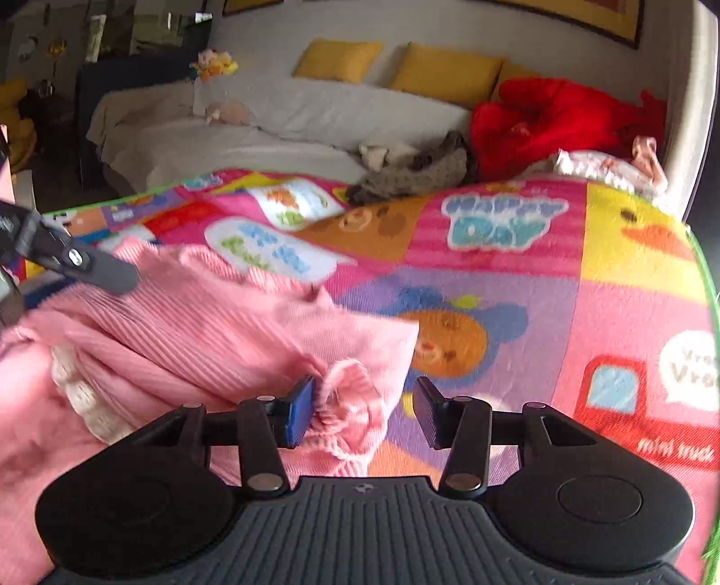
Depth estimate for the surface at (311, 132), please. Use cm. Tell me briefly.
Around 121.5 cm.
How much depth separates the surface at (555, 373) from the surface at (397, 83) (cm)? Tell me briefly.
87.4 cm behind.
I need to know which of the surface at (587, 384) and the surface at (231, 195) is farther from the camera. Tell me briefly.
I think the surface at (231, 195).
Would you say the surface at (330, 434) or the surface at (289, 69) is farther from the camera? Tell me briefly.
The surface at (289, 69) is more distant.
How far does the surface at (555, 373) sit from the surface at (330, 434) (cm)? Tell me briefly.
That's roughly 15.9 cm.
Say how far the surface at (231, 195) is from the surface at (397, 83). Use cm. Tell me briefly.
I get 97.7 cm.
